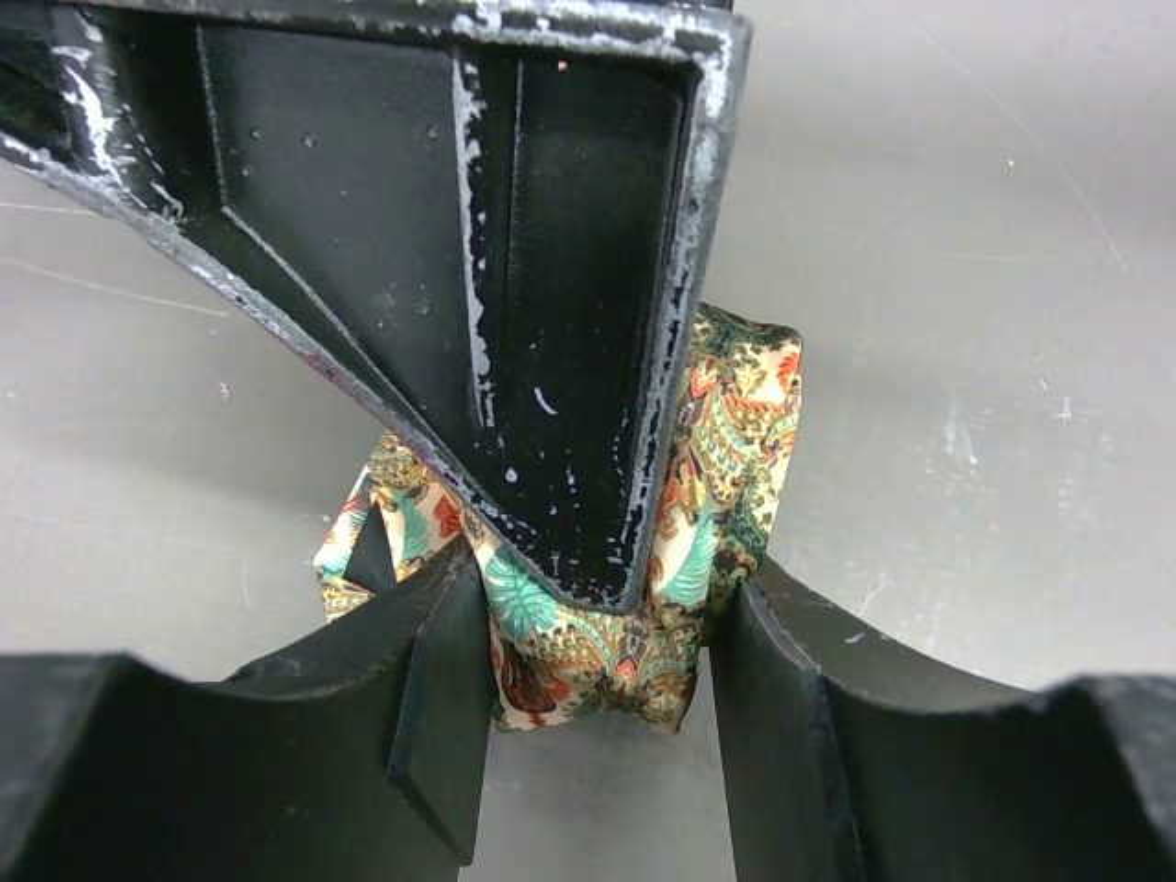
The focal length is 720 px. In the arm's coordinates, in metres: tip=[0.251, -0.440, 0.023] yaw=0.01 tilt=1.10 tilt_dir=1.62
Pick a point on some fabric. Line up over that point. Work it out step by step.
Fabric: pixel (570, 662)
Spot straight below the gripper: (604, 537)
Gap right in the picture: about -0.003 m
Gap up in the picture: about -0.024 m
Picture right, in the arm's axes = (cos(yaw), sin(yaw)) = (cos(0.01), sin(0.01)) = (1.000, 0.010)
Picture up, in the arm's axes = (-sin(yaw), cos(yaw)) = (-0.010, 1.000)
Move = gap right * picture right + gap up * picture up = -0.003 * (1.000, 0.010) + (-0.024) * (-0.010, 1.000) = (-0.003, -0.024) m
Target = tip + move = (0.251, -0.440) + (-0.003, -0.024) = (0.248, -0.464) m
Distance to move = sqrt((-0.003)^2 + (-0.024)^2) = 0.024 m
Lined up before moving (within 0.02 m)? 0.024 >= 0.02, so no
